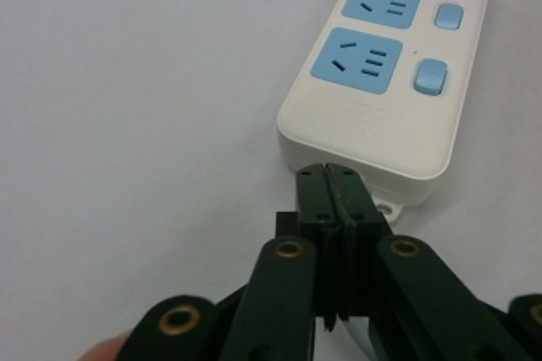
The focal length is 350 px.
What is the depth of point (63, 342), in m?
0.135
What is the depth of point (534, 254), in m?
0.141
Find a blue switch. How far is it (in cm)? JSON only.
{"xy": [428, 76], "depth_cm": 14.9}
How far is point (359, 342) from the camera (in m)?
0.122
